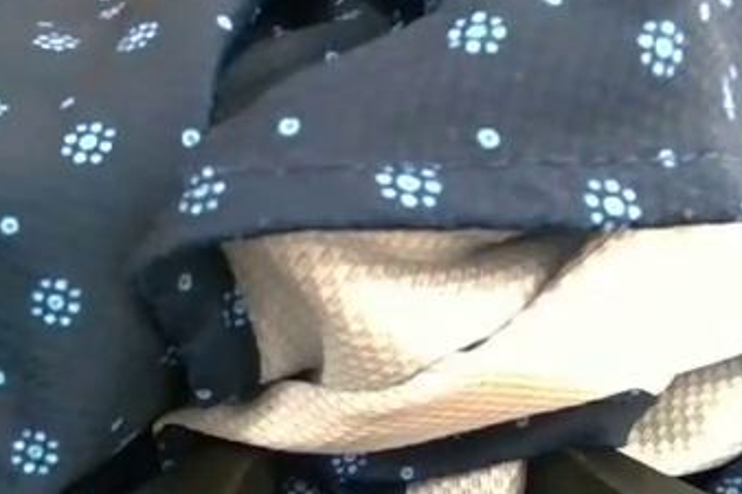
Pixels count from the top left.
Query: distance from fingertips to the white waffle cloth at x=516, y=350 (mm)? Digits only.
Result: 36
